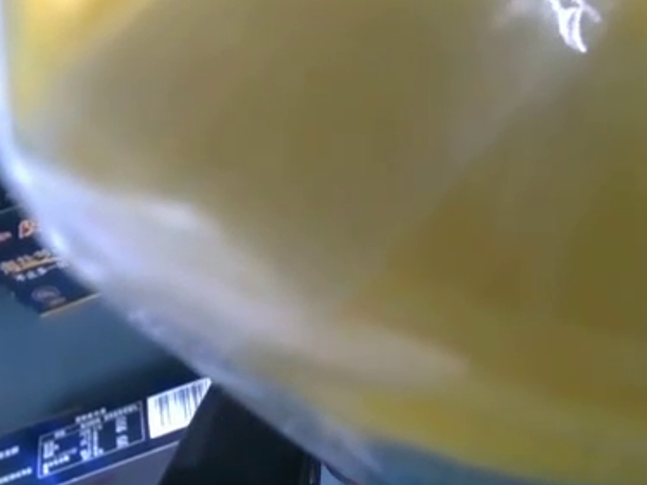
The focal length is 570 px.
Question: Give me the depth of the spot at pixel (142,411).
Answer: approx. 26.0 cm

Question: Distance of the spot at pixel (25,271) from the lens?
Answer: approx. 40.1 cm

Question: depth of the spot at pixel (33,239)
Answer: approx. 38.2 cm

Question: Under 10 cm from the camera, the spot at pixel (38,432)? Yes or no?
Answer: no

Question: Quick one: depth of the spot at pixel (104,434)?
Answer: approx. 25.7 cm

